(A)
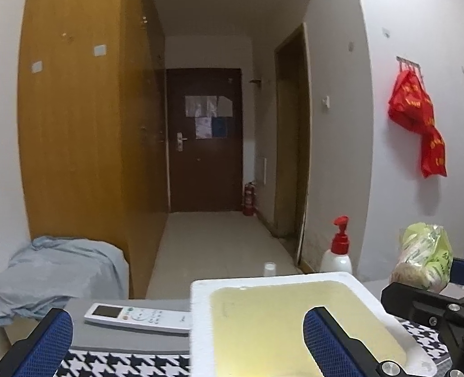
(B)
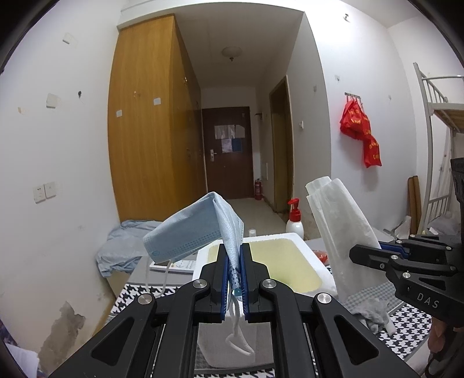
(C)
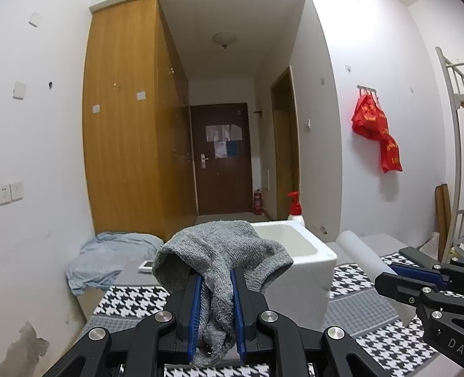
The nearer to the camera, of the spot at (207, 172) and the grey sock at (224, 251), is the grey sock at (224, 251).
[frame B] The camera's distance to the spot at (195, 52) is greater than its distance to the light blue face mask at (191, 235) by 1.67 meters.
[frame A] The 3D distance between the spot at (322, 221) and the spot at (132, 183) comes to 1.31 meters.
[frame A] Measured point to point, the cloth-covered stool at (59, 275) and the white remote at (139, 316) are 0.81 meters apart.
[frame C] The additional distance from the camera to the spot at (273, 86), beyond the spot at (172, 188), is 0.84 meters.
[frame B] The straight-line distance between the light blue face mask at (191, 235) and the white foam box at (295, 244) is 0.20 meters.
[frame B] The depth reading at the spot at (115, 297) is 1.08 meters.
